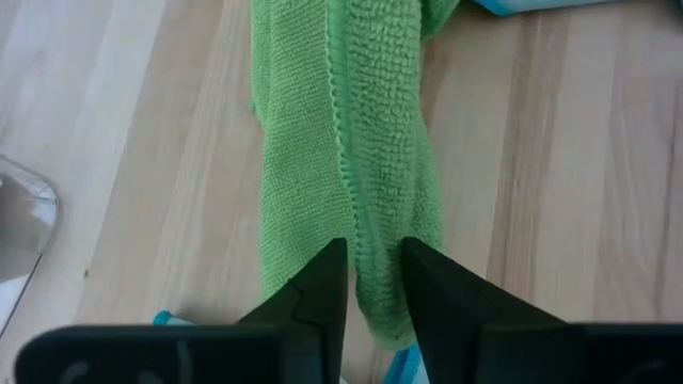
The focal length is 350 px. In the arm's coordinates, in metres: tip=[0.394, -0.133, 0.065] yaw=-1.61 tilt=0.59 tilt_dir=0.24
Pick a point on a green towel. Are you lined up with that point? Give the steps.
Green towel: pixel (352, 187)
Where the gripper would land: (376, 255)
Offset right in the image ≈ -0.005 m
Offset up in the image ≈ 0.019 m
Image right, in the arm's axes = (cos(yaw), sin(yaw)) = (cos(-1.61), sin(-1.61)) = (-0.039, -0.999)
Image up, in the arm's axes = (-sin(yaw), cos(yaw)) = (0.999, -0.039)
Move = offset right × image right + offset up × image up = -0.005 × (-0.039, -0.999) + 0.019 × (0.999, -0.039) = (0.019, 0.004) m
New position = tip + move = (0.394, -0.133) + (0.019, 0.004) = (0.413, -0.129) m
Length of the move = √(0.019² + 0.004²) = 0.019 m
Lined up (within 0.02 m)? 0.019 < 0.02, so yes
